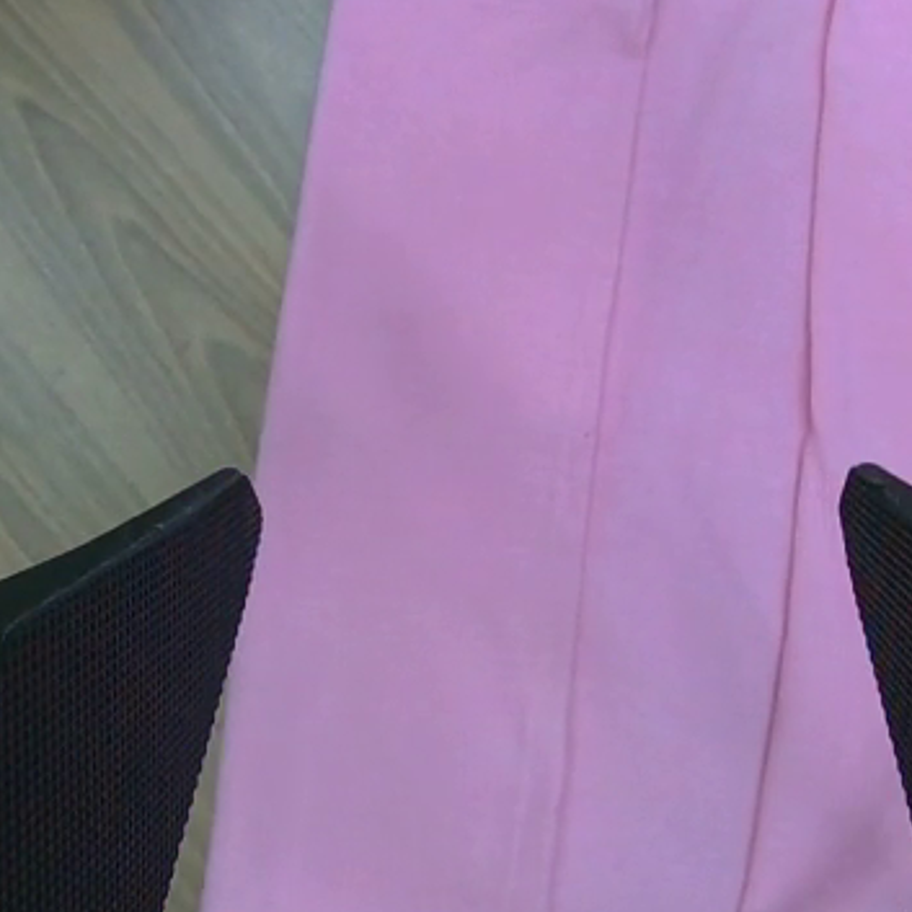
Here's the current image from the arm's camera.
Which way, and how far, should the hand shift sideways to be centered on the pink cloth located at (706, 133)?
Estimate: 4.6 centimetres right.
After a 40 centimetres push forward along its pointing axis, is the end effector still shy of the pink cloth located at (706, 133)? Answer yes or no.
No
